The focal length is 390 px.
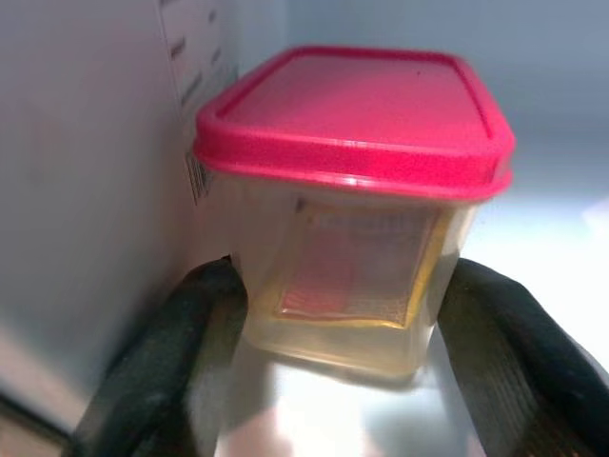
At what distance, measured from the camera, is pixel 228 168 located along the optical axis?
0.069 m

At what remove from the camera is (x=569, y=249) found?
15.2 centimetres

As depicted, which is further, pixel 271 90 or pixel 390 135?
pixel 271 90

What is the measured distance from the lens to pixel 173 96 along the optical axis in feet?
0.272

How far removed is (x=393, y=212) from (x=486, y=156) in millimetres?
18

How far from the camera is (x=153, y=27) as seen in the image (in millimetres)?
73

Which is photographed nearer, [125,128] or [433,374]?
[125,128]

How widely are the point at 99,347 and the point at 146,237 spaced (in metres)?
0.022

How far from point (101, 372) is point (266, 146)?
48 millimetres

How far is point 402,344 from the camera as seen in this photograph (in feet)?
0.319

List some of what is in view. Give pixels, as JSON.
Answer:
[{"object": "tub", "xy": [346, 201]}]

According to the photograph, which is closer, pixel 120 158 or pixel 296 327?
pixel 120 158

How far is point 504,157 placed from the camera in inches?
2.62

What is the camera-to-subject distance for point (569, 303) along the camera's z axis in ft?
0.445

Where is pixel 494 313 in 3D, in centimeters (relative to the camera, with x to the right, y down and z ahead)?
(3.4, 1.5, 7.0)

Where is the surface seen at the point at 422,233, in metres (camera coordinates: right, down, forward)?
(0.022, 0.001, 0.073)

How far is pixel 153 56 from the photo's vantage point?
0.242ft
